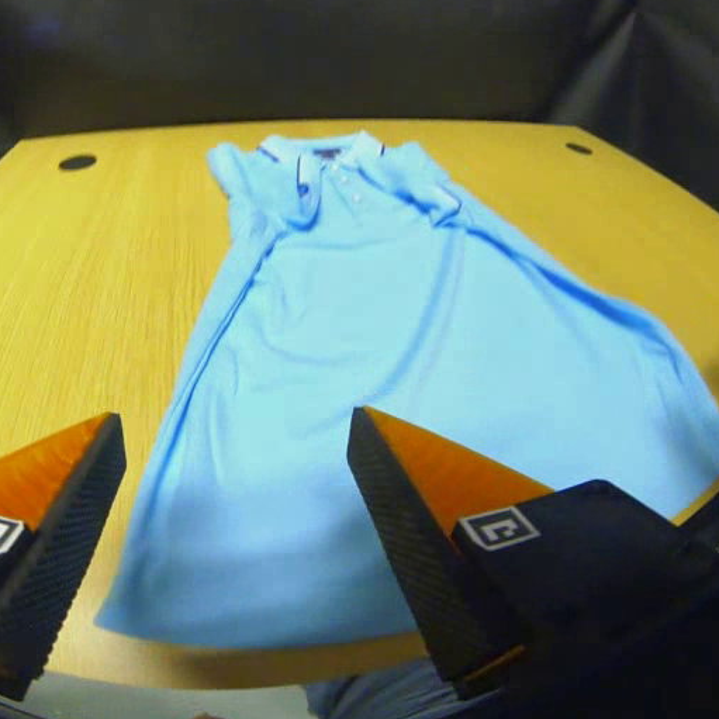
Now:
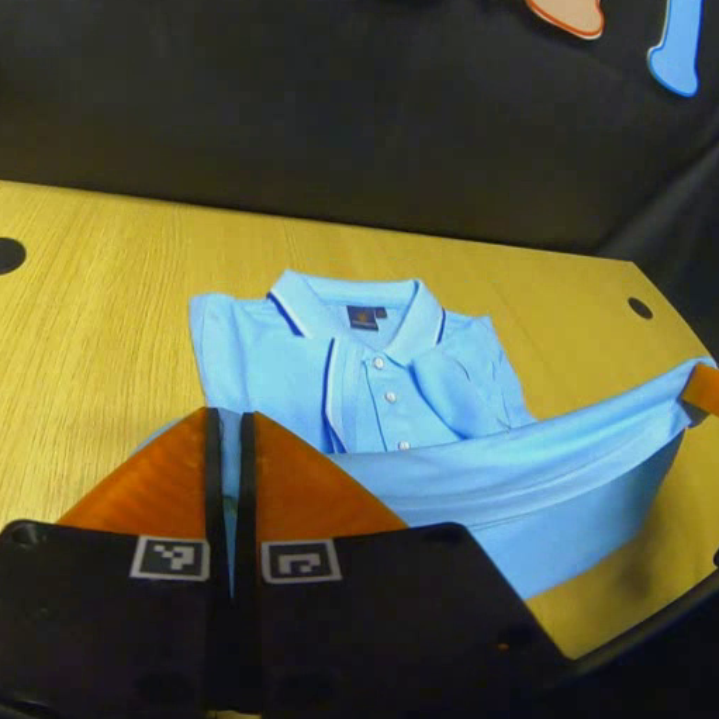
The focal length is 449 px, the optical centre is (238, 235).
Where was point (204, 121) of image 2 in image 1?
[197, 63]
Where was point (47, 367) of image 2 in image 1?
[127, 198]
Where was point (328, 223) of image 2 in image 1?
[299, 121]
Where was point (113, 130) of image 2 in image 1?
[141, 79]
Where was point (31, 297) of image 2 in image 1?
[109, 175]
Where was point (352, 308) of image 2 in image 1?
[317, 150]
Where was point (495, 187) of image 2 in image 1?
[413, 75]
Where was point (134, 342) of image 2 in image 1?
[180, 181]
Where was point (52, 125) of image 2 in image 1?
[101, 84]
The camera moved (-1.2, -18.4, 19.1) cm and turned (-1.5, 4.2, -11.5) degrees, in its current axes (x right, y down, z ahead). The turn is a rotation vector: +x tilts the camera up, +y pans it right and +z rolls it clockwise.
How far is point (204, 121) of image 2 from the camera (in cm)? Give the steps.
In image 1: (197, 63)
Lens distortion: too large to triangulate
Depth by eye: about 38.5 cm
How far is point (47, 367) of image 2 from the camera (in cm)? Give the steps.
In image 1: (127, 198)
Lens distortion: too large to triangulate
Depth by eye: about 27.1 cm
